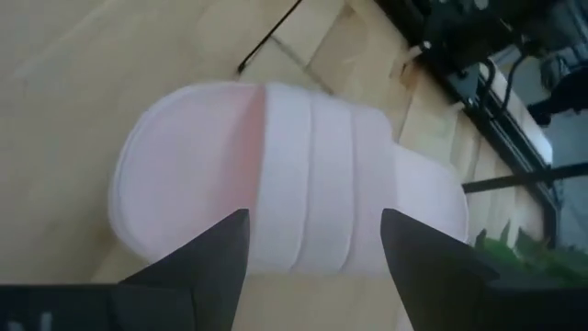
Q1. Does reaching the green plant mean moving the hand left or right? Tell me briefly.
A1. Right, judging by the image.

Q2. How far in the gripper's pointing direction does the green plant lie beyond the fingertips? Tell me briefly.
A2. 12.4 cm more.

